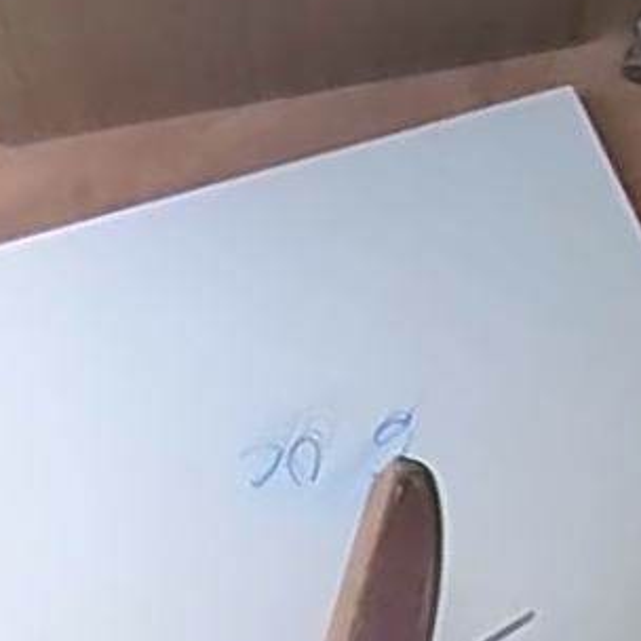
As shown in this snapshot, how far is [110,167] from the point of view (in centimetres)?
85.4

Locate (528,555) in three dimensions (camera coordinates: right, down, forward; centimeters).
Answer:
(11.4, 12.9, 74.7)

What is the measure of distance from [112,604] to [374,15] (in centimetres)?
40.0

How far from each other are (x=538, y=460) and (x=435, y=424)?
6.0 cm

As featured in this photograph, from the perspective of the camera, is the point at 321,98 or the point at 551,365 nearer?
the point at 551,365

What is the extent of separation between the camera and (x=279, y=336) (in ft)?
2.530

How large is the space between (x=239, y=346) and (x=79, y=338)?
3.74 inches

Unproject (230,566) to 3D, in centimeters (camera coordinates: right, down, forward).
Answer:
(-5.0, 13.6, 74.1)

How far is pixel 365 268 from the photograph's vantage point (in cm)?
77.6

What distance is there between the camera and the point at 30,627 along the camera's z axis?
2.396 feet

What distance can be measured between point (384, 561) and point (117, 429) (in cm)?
30.4

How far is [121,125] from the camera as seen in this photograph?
858mm

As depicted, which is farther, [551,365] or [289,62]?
[289,62]

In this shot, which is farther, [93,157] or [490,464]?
[93,157]

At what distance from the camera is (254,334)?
77.2 cm

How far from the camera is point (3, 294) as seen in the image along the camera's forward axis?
2.557 ft

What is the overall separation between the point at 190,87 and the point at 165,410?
22.3cm

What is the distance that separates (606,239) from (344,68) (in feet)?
0.692

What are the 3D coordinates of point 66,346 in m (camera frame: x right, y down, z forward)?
(-0.150, 0.016, 0.773)

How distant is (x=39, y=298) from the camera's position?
77.7 cm

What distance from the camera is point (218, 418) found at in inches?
30.12
